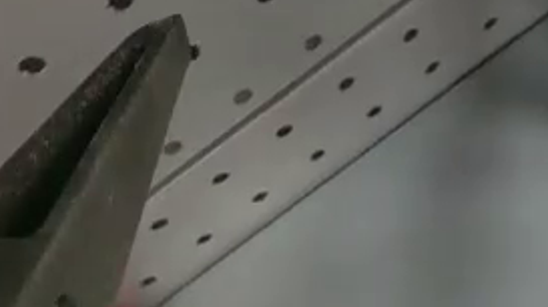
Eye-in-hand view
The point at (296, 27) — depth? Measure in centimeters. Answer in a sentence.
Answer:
The camera is separated from the point at (296, 27) by 17.5 centimeters.
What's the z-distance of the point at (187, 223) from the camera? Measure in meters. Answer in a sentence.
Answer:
The point at (187, 223) appears at a camera distance of 0.225 meters.
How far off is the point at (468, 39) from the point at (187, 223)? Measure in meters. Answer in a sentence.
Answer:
From the point at (187, 223) to the point at (468, 39) it is 0.109 meters.
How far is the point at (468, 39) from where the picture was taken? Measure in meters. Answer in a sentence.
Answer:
Looking through the camera, the point at (468, 39) is about 0.208 meters away.
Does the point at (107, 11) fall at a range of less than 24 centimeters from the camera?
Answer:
Yes
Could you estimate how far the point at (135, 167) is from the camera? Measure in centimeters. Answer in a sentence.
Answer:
The point at (135, 167) is at a depth of 11.0 centimeters.
